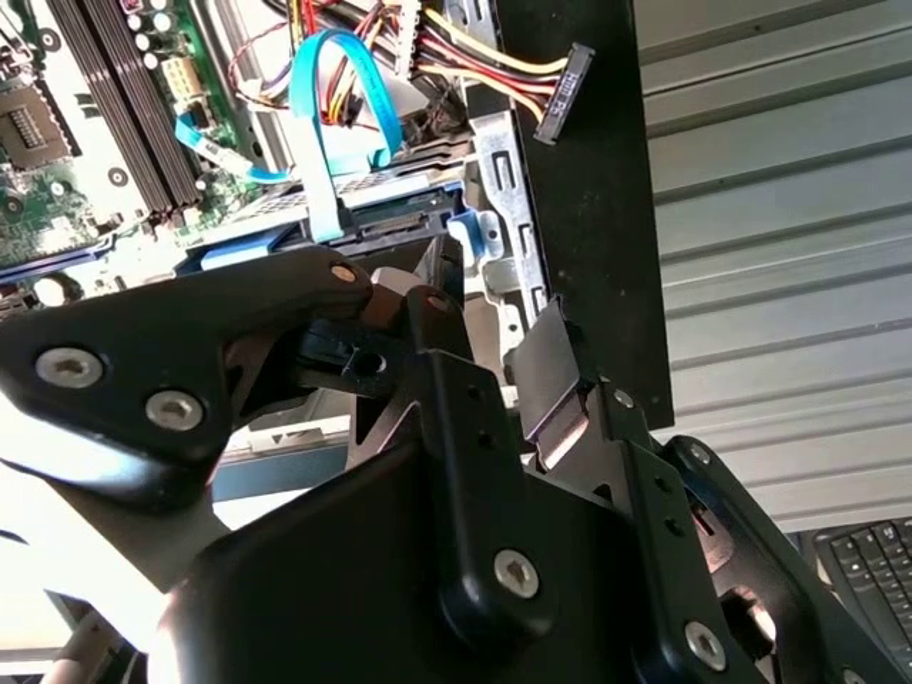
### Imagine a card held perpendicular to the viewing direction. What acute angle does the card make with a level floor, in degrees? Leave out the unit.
27

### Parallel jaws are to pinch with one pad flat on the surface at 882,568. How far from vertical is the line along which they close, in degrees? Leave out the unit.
5

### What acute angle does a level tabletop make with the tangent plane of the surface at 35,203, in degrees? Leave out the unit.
1

